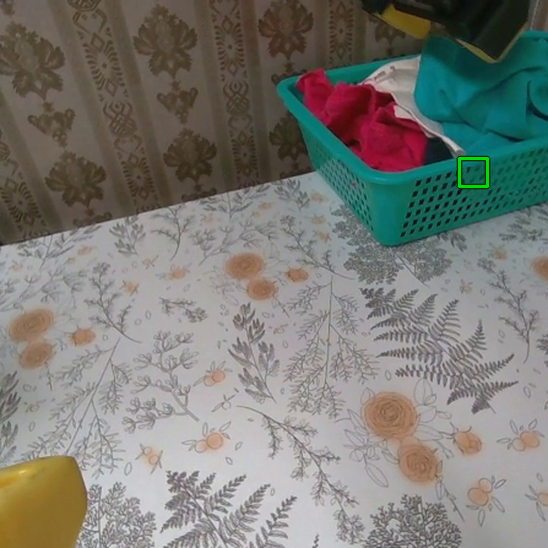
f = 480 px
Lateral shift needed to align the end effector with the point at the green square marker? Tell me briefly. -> Should be 14.6 cm right.
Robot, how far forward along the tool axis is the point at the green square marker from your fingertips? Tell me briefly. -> Estimated 37.2 cm.
